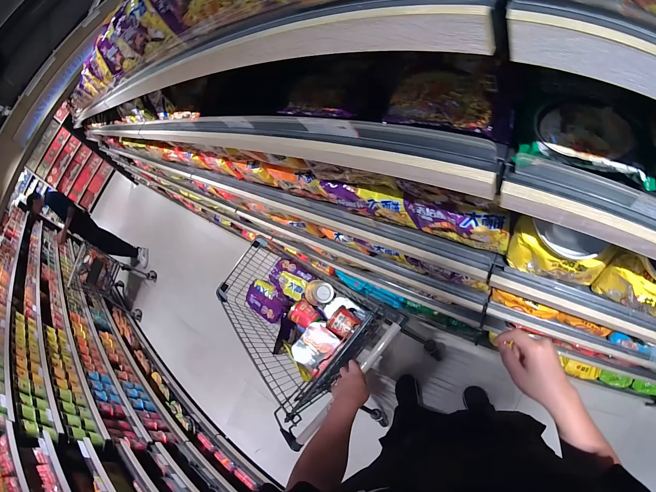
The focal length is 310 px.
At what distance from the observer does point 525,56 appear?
140 mm

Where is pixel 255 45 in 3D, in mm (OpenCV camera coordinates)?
(-84, -214, 271)

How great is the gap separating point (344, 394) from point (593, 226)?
1.940 feet

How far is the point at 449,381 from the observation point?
133.8 centimetres

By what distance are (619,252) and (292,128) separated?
1.861ft

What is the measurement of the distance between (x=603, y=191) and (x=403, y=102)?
264 millimetres

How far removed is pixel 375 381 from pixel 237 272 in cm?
91.2

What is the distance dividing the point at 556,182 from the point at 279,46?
1.073 ft

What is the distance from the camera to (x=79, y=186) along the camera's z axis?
3556 mm

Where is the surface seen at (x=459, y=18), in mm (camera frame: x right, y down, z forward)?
(84, -151, 146)

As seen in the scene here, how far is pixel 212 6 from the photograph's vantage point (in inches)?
10.43

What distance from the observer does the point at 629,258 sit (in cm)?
29.9

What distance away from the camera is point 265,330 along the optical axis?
134.2cm

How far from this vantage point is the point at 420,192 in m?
0.49

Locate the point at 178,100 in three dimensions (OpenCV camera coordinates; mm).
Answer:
(-412, -382, 681)

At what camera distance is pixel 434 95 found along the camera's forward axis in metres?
0.31

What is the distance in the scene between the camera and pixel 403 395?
4.586 ft
